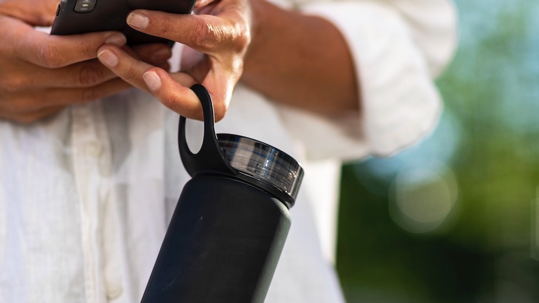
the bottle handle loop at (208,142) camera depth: 72.6 centimetres
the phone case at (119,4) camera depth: 71.9 centimetres
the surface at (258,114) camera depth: 97.0 centimetres
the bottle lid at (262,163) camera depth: 72.9 centimetres
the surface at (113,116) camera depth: 90.6 centimetres
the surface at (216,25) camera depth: 75.3 centimetres
